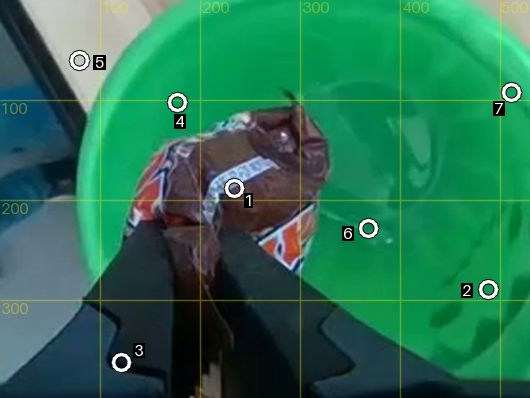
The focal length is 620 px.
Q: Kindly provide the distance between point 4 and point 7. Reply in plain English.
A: The vector from point 4 to point 7 has a length of 12.0 cm.
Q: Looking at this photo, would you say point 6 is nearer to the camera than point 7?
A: Nope
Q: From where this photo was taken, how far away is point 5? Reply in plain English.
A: The range from the camera to point 5 is 36.4 cm.
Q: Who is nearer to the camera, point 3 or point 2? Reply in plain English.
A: Comparing point 3 with point 2, the nearer to the camera is point 3.
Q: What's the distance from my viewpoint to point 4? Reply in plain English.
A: The depth at point 4 is 24.5 cm.
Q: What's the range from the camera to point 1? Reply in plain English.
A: The depth at point 1 is 11.5 cm.
